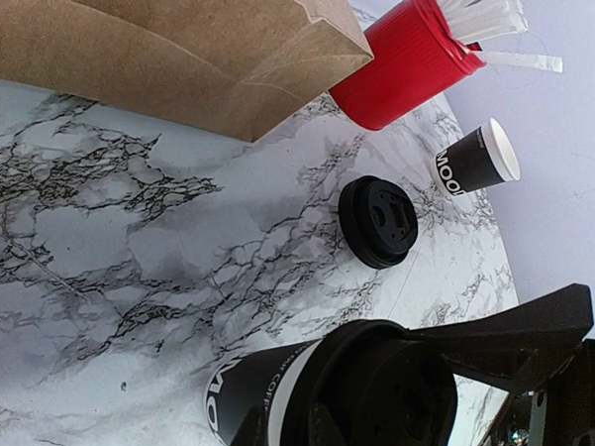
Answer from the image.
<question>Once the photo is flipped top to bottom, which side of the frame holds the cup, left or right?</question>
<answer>right</answer>
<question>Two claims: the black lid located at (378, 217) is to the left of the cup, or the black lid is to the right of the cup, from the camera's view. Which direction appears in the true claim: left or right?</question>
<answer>left</answer>
